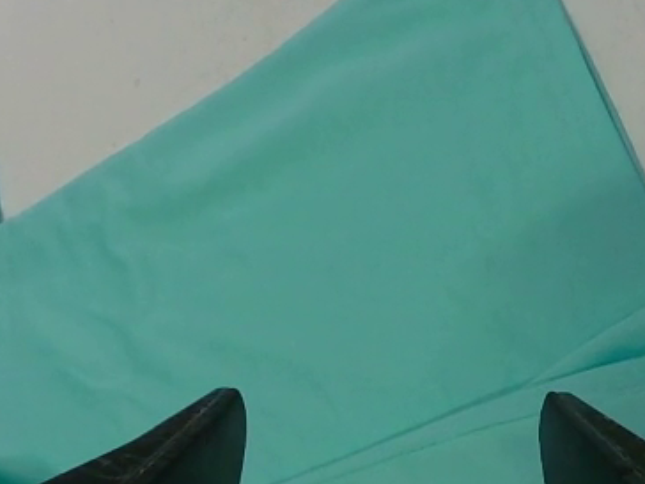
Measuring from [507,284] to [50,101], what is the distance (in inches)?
13.12

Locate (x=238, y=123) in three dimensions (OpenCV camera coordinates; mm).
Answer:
(-43, -61, 377)

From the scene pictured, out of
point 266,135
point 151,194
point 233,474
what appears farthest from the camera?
point 151,194

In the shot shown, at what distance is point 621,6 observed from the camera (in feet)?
0.90

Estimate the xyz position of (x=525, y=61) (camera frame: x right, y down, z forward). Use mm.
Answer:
(85, -75, 293)

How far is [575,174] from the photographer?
270 mm

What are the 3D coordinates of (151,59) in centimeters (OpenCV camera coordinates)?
(-9.8, -10.5, 42.7)

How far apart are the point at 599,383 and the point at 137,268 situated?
256 mm

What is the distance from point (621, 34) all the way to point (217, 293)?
22.1 centimetres

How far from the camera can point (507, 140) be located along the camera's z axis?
0.950 ft

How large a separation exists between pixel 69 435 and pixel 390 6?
288 millimetres

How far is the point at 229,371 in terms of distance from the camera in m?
0.35

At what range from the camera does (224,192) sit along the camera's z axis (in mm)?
373

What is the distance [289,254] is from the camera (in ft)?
1.12

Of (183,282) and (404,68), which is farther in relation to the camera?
(183,282)

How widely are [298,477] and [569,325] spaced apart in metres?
0.14

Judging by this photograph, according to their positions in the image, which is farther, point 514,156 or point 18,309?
point 18,309

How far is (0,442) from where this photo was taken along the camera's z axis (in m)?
0.43

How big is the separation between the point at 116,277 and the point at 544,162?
247 millimetres

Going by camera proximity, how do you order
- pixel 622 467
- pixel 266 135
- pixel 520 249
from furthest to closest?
1. pixel 266 135
2. pixel 520 249
3. pixel 622 467

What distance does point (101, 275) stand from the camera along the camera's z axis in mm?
412

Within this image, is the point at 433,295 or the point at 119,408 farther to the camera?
the point at 119,408

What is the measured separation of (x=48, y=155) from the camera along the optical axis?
0.46 meters
